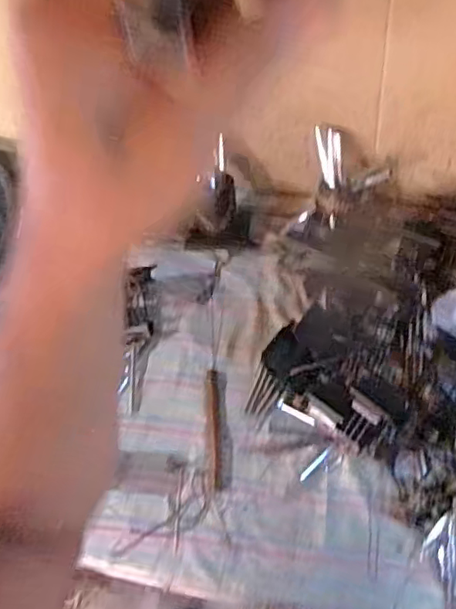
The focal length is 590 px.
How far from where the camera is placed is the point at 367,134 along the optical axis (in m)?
1.023

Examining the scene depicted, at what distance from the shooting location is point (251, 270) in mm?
1164

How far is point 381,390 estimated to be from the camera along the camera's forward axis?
3.155ft

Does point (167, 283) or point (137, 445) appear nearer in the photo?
point (137, 445)

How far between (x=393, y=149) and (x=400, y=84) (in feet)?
0.444

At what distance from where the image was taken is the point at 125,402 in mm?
1074

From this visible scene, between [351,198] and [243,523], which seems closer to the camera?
[243,523]

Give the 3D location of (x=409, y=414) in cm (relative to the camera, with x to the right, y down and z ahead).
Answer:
(29.4, 17.8, 93.5)

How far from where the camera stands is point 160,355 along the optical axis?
42.56 inches

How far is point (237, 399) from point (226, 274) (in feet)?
0.880

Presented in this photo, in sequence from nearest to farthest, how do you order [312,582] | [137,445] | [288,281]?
[312,582], [137,445], [288,281]

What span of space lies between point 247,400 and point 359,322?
234 mm

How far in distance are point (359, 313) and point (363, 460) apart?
0.792ft

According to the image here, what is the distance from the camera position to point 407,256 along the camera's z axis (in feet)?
3.470

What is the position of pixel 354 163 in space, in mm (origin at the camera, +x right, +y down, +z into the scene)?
(231, -257, 1065)

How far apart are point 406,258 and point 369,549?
1.653 feet

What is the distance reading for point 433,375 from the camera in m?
0.931

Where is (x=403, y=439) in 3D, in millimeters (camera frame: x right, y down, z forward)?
(281, 216, 926)

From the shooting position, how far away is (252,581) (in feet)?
2.909

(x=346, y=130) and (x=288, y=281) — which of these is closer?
(x=346, y=130)

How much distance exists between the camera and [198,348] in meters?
1.076

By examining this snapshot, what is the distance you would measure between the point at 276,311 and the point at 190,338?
6.63 inches

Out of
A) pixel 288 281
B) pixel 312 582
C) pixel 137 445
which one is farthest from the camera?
pixel 288 281
